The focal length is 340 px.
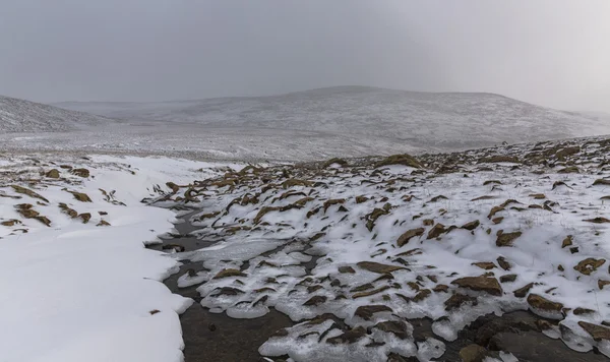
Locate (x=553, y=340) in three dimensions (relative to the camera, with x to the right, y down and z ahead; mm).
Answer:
(3595, 2301, 4914)

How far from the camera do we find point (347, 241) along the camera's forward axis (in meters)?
9.62

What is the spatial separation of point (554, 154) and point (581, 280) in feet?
56.6

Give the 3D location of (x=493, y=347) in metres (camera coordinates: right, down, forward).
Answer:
(2.67, 2.35, 4.81)

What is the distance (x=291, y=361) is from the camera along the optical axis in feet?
15.9

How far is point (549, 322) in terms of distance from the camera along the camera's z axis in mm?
5227

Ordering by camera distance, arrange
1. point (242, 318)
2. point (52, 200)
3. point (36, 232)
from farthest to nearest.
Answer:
point (52, 200) > point (36, 232) > point (242, 318)

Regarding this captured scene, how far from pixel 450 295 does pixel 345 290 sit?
6.37 ft

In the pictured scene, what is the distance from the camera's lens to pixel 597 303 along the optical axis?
17.1 feet

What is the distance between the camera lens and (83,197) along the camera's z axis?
13.6 m

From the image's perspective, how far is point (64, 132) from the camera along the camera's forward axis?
52094mm

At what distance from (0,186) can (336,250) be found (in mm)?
12563

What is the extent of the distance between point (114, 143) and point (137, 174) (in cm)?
2410

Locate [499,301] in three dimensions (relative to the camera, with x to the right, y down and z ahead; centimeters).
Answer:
(339, 210, 591)

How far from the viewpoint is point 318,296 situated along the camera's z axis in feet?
21.3

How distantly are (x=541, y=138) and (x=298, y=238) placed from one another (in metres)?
77.2

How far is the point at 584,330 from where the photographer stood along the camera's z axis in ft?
15.9

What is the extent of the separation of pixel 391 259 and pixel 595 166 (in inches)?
462

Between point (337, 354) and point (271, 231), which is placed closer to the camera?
point (337, 354)

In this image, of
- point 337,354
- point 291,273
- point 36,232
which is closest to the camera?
point 337,354

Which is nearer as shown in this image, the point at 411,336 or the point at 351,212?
the point at 411,336

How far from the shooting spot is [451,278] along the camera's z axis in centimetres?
669

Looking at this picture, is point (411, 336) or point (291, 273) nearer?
point (411, 336)
